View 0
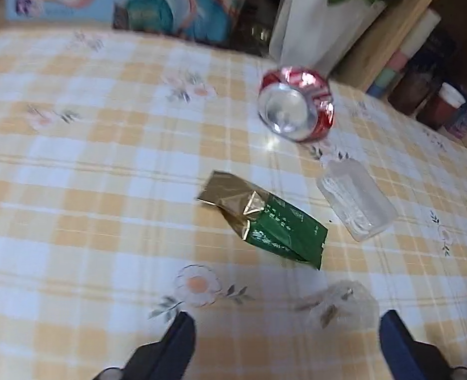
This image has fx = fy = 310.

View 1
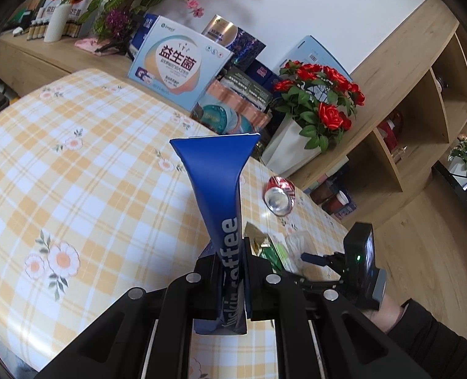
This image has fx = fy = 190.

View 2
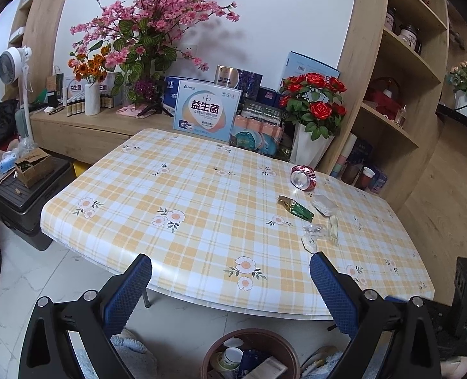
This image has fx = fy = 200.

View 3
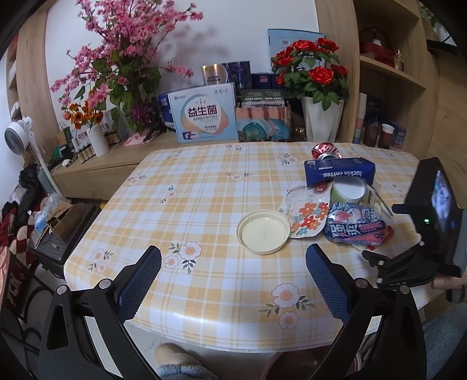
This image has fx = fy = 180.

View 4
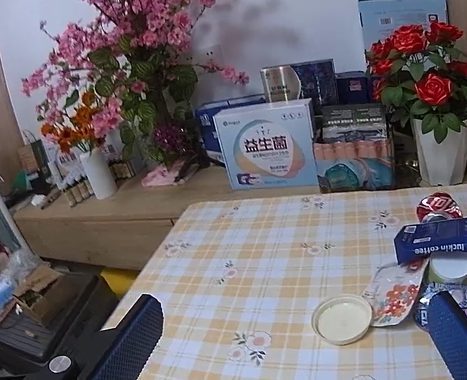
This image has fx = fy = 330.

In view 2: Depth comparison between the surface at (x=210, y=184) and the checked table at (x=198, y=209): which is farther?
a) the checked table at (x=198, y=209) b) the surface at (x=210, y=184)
b)
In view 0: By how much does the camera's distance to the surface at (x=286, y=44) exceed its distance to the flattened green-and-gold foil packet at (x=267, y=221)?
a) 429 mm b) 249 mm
b)
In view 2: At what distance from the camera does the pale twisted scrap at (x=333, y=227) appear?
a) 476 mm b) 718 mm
a)
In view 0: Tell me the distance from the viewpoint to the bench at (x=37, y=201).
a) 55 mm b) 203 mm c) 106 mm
b)
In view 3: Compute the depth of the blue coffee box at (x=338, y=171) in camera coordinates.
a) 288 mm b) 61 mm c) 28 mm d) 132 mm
a)
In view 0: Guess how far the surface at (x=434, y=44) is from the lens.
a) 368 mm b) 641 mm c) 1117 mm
b)
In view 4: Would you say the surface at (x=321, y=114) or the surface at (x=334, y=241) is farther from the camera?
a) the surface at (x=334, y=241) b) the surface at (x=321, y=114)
b)
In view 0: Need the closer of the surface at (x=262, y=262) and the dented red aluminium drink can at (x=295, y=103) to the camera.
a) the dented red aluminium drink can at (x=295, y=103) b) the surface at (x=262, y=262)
b)
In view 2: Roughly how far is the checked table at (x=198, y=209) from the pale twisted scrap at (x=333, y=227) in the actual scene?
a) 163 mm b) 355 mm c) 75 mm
b)
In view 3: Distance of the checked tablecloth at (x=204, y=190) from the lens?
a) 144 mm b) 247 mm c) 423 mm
c)
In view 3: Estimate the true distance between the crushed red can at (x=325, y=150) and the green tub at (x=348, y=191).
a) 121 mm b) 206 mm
b)
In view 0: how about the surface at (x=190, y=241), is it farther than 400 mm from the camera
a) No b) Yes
a)
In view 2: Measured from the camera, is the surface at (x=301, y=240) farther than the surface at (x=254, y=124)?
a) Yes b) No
b)
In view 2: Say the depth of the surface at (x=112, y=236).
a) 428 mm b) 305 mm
b)
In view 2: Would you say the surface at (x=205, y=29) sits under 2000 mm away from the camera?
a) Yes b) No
a)
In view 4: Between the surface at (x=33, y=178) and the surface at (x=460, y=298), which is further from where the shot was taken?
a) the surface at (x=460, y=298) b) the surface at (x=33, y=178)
b)
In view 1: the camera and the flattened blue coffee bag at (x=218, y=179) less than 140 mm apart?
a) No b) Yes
b)
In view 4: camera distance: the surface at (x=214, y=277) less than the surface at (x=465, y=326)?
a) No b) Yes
a)
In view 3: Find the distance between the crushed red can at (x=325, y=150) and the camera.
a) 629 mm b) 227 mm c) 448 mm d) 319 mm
c)
